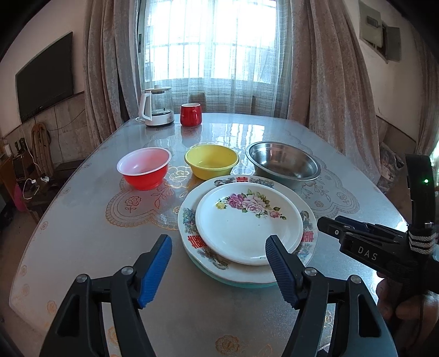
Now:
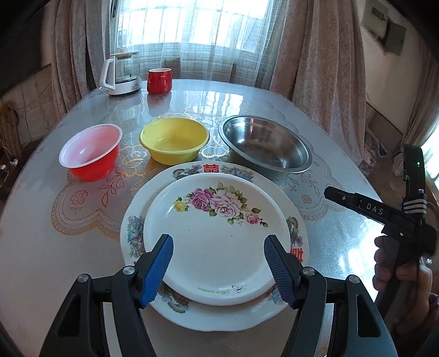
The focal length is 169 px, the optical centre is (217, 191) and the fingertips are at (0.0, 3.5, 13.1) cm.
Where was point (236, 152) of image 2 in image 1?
[260, 168]
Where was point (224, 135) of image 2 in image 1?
[250, 156]
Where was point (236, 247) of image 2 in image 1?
[263, 232]
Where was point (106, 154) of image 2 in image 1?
[160, 168]
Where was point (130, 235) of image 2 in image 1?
[185, 220]
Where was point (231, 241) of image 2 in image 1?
[258, 229]
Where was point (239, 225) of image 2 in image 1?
[264, 218]
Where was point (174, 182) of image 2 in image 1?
[215, 188]
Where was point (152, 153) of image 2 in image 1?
[194, 170]
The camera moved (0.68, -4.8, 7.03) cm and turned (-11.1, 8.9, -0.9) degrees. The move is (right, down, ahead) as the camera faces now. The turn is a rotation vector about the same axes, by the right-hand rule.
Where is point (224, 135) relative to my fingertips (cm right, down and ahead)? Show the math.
Match in image 1: (250, 156)
Lens distortion: too large to triangulate
Estimated depth ~ 25.6 cm
Right of the camera ~ 1.0 cm
Down from the camera ~ -8.9 cm
Offset = (right, down, depth) - fingertips = (1.0, -8.9, 25.6) - (0.0, 3.5, 13.1) = (1.0, -12.4, 12.5) cm
Would the fingertips close on that exact spot? no
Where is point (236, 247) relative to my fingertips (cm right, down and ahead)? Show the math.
Match in image 1: (263, 232)
Lens distortion: small
With the camera's turn undone = (263, 232) rotated by (11.1, -8.9, 0.9) degrees = (234, 198)
Shift in y = 198 - 247 = -49 px
Pixels from centre = 198 - 191 = 7 px
Depth = (focal length * move down - pixels from centre * move ahead) / shift = (169 * (-4.8) - 7 * 7.03) / (-49) = (-811.2 - 49.21) / (-49) = -860.41 / (-49) = 17.6 cm
Right of the camera ~ 2.1 cm
Down from the camera ~ 6.0 cm
Offset = (right, down, depth) - fingertips = (2.1, 6.0, 17.6) - (0.0, 3.5, 13.1) = (2.1, 2.5, 4.5) cm
Would the fingertips close on that exact spot? no
